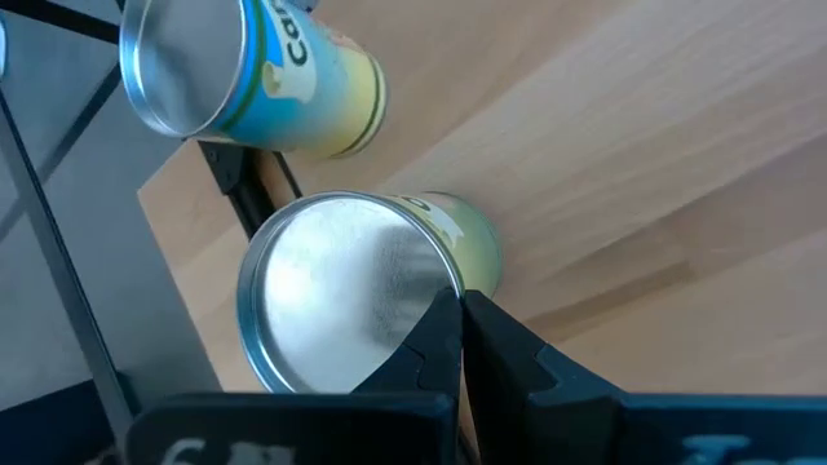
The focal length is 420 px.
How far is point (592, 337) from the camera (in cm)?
23.6
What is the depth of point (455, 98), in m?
0.215
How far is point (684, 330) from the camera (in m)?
0.217
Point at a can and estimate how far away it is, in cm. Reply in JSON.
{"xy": [242, 75], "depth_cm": 14.5}
